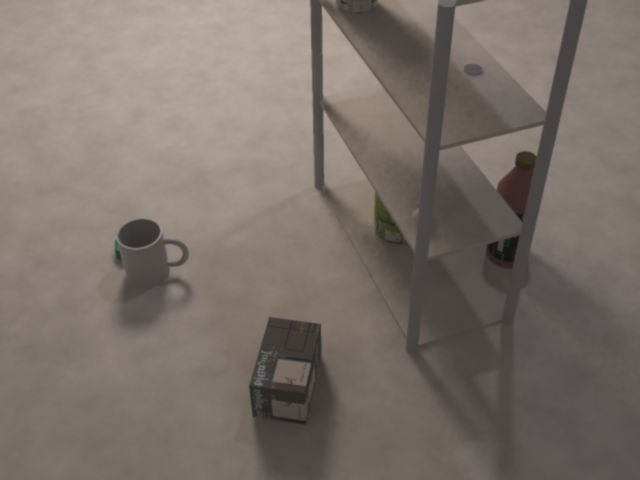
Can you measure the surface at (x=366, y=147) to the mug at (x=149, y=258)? 0.37 metres
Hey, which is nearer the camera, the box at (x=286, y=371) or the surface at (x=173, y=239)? The box at (x=286, y=371)
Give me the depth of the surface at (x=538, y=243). 1.36 metres
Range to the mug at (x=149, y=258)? 1.26 metres
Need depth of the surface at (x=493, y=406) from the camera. 1.13 metres
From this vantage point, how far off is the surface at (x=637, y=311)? 1.25 metres
